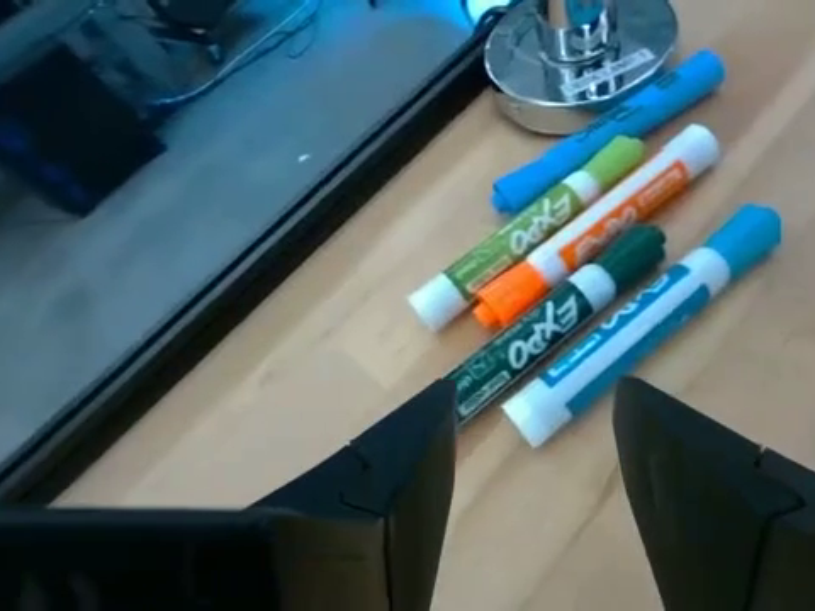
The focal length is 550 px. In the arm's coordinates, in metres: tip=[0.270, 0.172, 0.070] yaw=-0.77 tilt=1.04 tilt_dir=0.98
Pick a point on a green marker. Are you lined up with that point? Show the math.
Green marker: at (627, 262)
Going straight down, the gripper lands at: (593, 524)
Gap right in the image: about 0.025 m
Gap up in the image: about 0.088 m
Image right, in the arm's axes = (cos(yaw), sin(yaw)) = (cos(-0.77), sin(-0.77)) = (0.718, -0.696)
Image up, in the arm's axes = (-sin(yaw), cos(yaw)) = (0.696, 0.718)
Move = gap right * image right + gap up * image up = 0.025 * (0.718, -0.696) + 0.088 * (0.696, 0.718) = (0.079, 0.046) m
Goal = tip + move = (0.270, 0.172) + (0.079, 0.046) = (0.349, 0.218) m
Distance to move = sqrt(0.079^2 + 0.046^2) = 0.091 m
Lined up (within 0.02 m)? 0.091 >= 0.02, so no
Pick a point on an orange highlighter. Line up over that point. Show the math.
Orange highlighter: at (688, 155)
Going straight down, the gripper lands at: (593, 524)
Gap right in the image: about 0.057 m
Gap up in the image: about 0.135 m
Image right, in the arm's axes = (cos(yaw), sin(yaw)) = (cos(-0.77), sin(-0.77)) = (0.718, -0.696)
Image up, in the arm's axes = (-sin(yaw), cos(yaw)) = (0.696, 0.718)
Move = gap right * image right + gap up * image up = 0.057 * (0.718, -0.696) + 0.135 * (0.696, 0.718) = (0.135, 0.057) m
Goal = tip + move = (0.270, 0.172) + (0.135, 0.057) = (0.405, 0.229) m
Distance to move = sqrt(0.135^2 + 0.057^2) = 0.147 m
Already lined up (within 0.02 m)? 0.147 >= 0.02, so no
